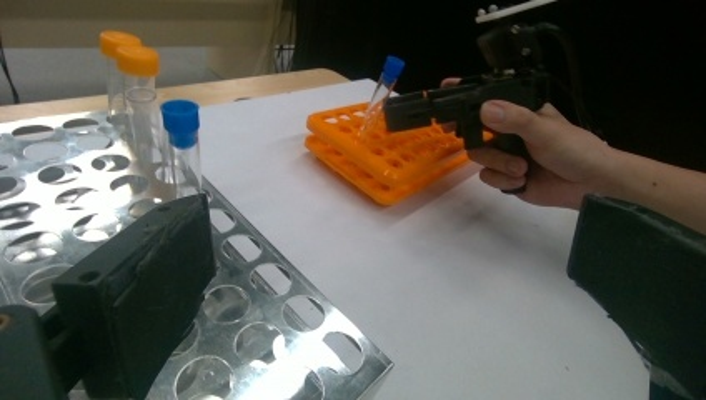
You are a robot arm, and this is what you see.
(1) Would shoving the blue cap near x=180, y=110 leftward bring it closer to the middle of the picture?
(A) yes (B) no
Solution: (B)
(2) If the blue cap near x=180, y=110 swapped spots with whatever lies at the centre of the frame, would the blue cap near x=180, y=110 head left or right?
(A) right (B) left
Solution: (A)
